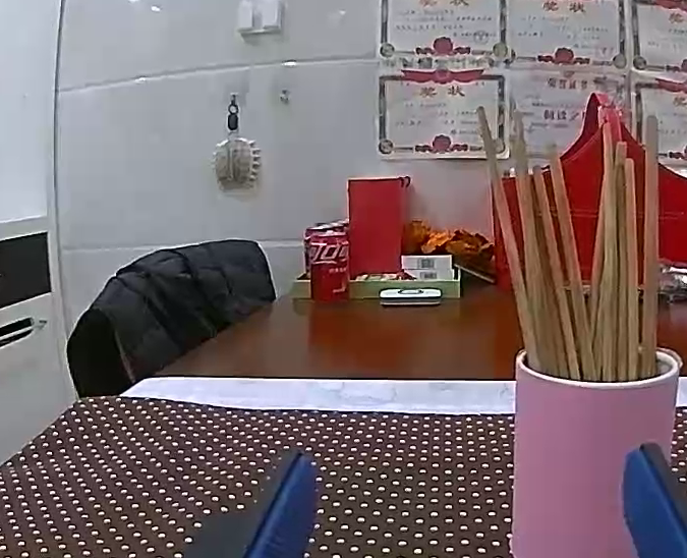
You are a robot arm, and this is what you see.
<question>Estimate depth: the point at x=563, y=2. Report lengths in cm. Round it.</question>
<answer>It's about 118 centimetres away.</answer>
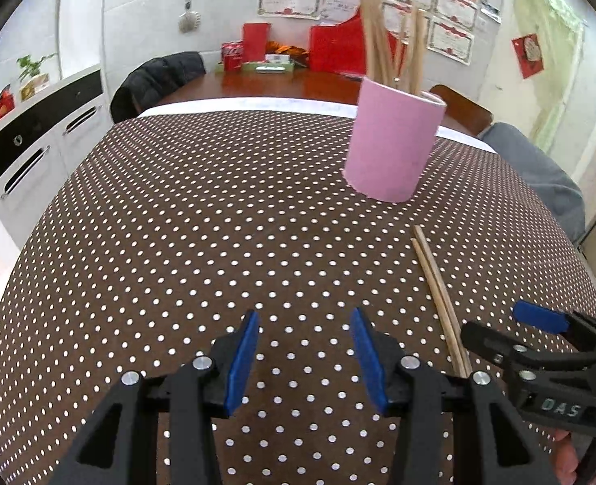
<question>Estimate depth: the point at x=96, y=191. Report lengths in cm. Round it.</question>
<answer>It's about 20 centimetres away.</answer>
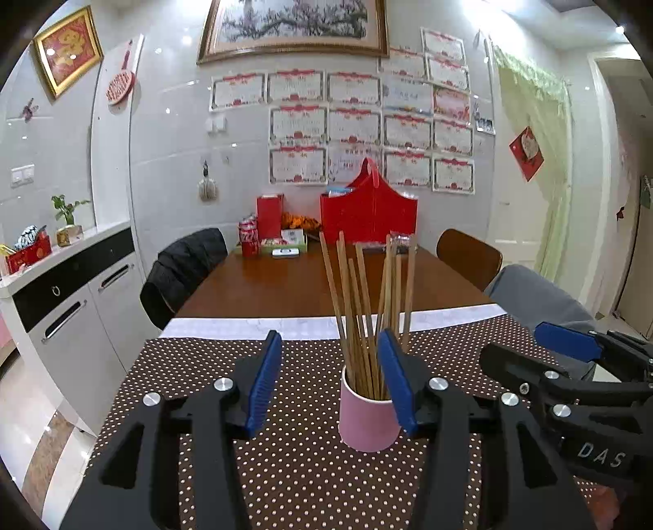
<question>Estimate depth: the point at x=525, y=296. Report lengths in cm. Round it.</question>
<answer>It's about 56 centimetres away.</answer>
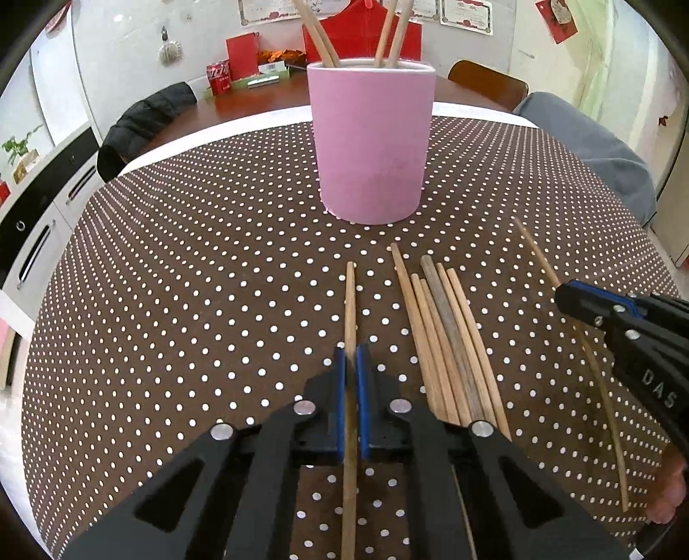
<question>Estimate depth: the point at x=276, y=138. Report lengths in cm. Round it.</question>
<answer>It's about 28 centimetres away.</answer>
